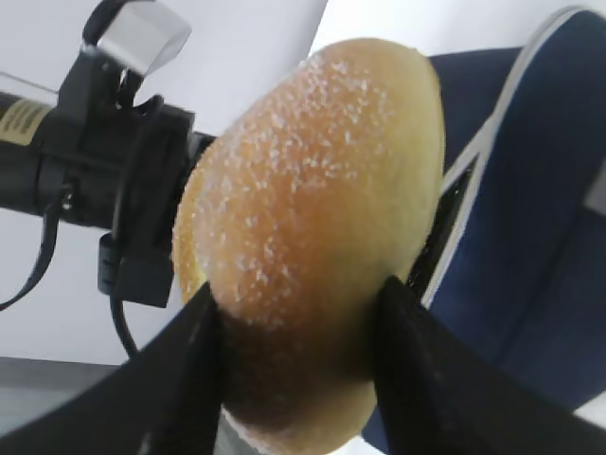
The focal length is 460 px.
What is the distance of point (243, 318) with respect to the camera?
9.6cm

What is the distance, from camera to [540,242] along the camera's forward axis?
211 millimetres

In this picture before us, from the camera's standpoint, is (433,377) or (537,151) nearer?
(433,377)

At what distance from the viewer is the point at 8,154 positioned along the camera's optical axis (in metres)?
0.267

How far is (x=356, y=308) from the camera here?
9.9cm

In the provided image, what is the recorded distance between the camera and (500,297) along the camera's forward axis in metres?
0.225

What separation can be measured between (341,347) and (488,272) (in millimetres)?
152

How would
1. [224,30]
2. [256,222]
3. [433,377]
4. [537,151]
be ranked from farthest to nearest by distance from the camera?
[224,30] → [537,151] → [256,222] → [433,377]

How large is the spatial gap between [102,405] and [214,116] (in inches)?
32.67

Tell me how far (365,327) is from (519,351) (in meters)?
0.156

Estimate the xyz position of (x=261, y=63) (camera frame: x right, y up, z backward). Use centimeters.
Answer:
(-7.8, 26.0, -83.0)

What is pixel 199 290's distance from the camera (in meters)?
0.107

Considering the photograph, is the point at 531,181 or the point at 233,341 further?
the point at 531,181

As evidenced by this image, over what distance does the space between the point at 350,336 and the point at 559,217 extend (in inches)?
5.83

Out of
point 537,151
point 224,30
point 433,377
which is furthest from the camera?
point 224,30

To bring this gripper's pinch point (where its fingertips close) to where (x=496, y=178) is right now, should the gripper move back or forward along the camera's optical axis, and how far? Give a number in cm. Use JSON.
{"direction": "forward", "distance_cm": 10.5}

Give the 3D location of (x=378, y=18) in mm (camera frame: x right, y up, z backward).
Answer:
(97, 254, -621)

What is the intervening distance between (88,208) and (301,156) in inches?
8.77

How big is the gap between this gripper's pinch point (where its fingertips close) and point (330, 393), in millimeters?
25

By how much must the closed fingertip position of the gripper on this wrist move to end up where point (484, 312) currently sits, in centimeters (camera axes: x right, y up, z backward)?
(8.9, -2.5, -10.9)

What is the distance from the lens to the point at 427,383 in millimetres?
74

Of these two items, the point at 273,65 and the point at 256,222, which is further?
the point at 273,65

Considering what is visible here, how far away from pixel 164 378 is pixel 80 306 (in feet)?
3.511

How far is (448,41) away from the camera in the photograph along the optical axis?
1.652 feet

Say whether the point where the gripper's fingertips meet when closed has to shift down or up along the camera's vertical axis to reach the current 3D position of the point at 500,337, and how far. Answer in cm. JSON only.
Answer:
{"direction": "down", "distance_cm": 3.7}

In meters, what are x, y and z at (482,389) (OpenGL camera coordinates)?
(0.027, -0.027, -0.071)

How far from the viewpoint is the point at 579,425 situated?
6.0 centimetres
